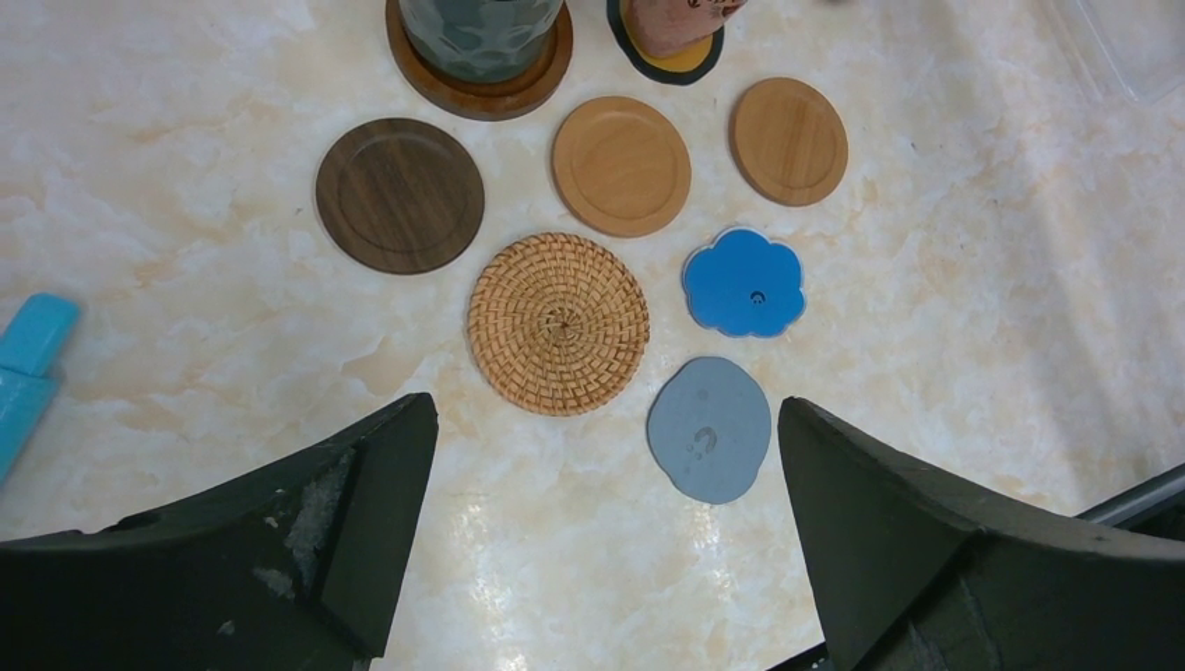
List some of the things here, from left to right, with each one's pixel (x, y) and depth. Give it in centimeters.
light blue plastic object: [38, 332]; 27.0 cm
dark brown wooden coaster: [398, 196]; 33.7 cm
green ceramic cup: [470, 41]; 30.5 cm
brown wooden saucer: [516, 97]; 35.8 cm
woven rattan coaster: [558, 325]; 35.4 cm
brown wooden saucer: [619, 165]; 37.4 cm
black and yellow coaster: [689, 66]; 40.0 cm
gray coaster: [709, 428]; 37.6 cm
blue flower-shaped coaster: [745, 283]; 39.4 cm
brown wooden saucer: [788, 141]; 41.1 cm

